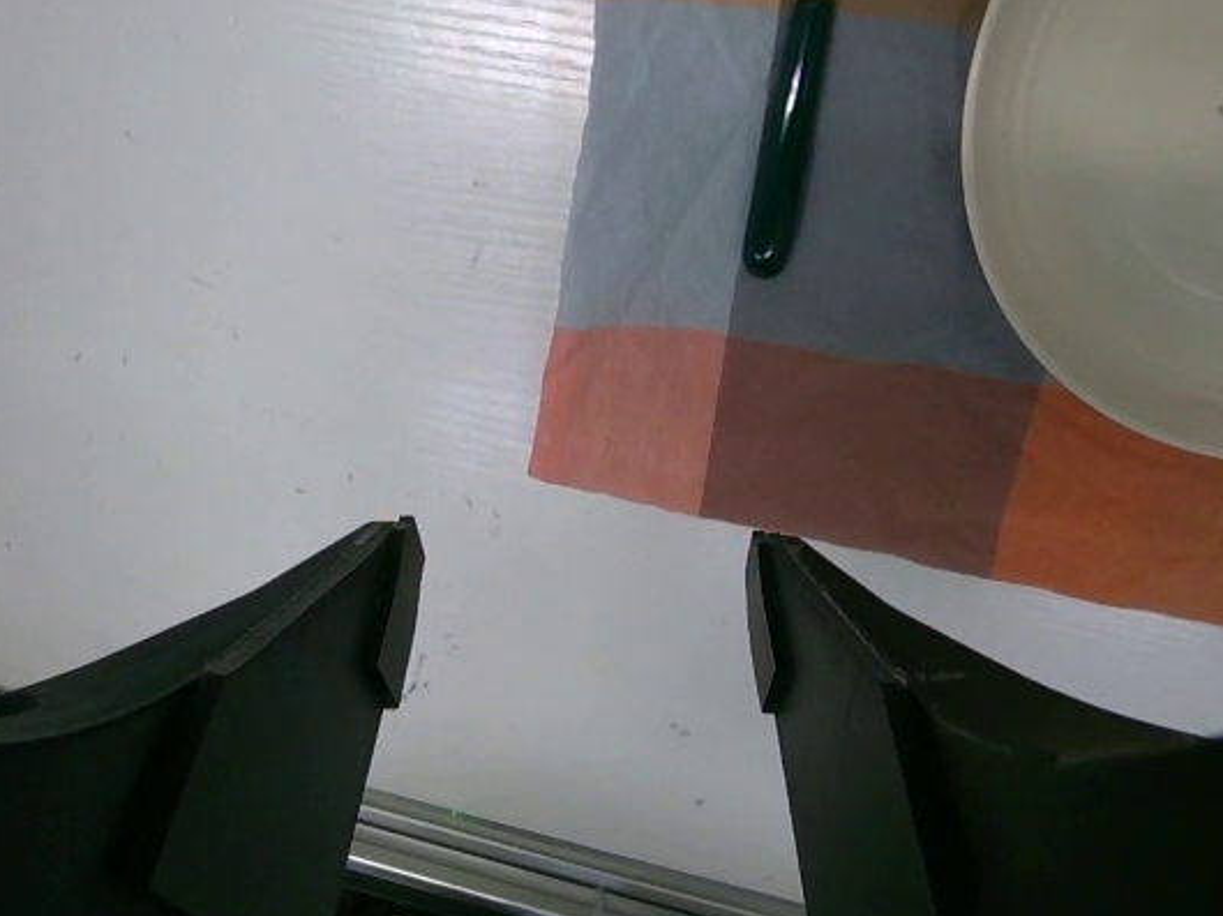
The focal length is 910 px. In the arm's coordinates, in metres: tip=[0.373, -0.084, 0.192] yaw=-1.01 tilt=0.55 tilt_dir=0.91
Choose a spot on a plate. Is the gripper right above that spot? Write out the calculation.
Plate: pixel (1191, 188)
Going straight down, the gripper lands at: (702, 320)
Offset right in the picture ≈ 0.139 m
Offset up in the picture ≈ 0.048 m
Picture right, in the arm's axes = (cos(yaw), sin(yaw)) = (cos(-1.01), sin(-1.01)) = (0.532, -0.847)
Picture up, in the arm's axes = (-sin(yaw), cos(yaw)) = (0.847, 0.532)
Move = offset right × picture right + offset up × picture up = 0.139 × (0.532, -0.847) + 0.048 × (0.847, 0.532) = (0.115, -0.092) m
Target = tip + move = (0.373, -0.084) + (0.115, -0.092) = (0.488, -0.176) m
Length of the move = √(0.115² + (-0.092)²) = 0.147 m
Lined up (within 0.02 m)? 0.147 ≥ 0.02, so no
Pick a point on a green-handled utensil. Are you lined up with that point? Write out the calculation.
Green-handled utensil: pixel (781, 153)
Going straight down, the gripper lands at: (702, 320)
Offset right in the picture ≈ 0.022 m
Offset up in the picture ≈ 0.054 m
Picture right, in the arm's axes = (cos(yaw), sin(yaw)) = (cos(-1.01), sin(-1.01)) = (0.532, -0.847)
Picture up, in the arm's axes = (-sin(yaw), cos(yaw)) = (0.847, 0.532)
Move = offset right × picture right + offset up × picture up = 0.022 × (0.532, -0.847) + 0.054 × (0.847, 0.532) = (0.057, 0.010) m
Target = tip + move = (0.373, -0.084) + (0.057, 0.010) = (0.430, -0.074) m
Length of the move = √(0.057² + 0.010²) = 0.058 m
Lined up (within 0.02 m)? 0.058 ≥ 0.02, so no
